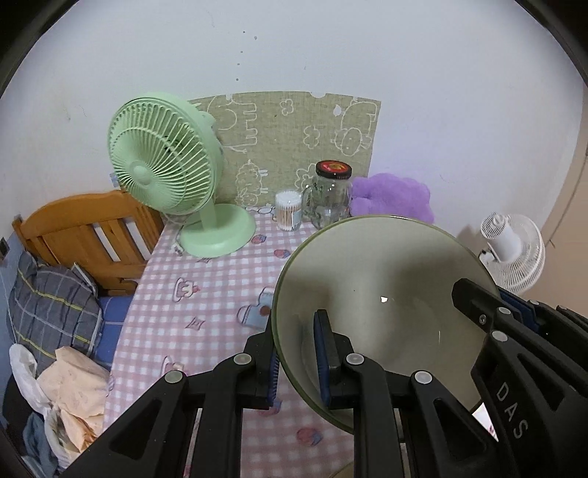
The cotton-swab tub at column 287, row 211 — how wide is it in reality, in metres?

0.054 m

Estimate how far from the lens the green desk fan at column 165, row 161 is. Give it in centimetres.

23.1 cm

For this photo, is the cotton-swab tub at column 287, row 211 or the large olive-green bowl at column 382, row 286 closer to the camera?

the large olive-green bowl

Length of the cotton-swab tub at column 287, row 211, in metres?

0.086 m

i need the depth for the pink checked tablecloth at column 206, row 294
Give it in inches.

14.2 in

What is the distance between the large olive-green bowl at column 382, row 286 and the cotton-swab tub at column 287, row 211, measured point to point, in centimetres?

32.8 cm

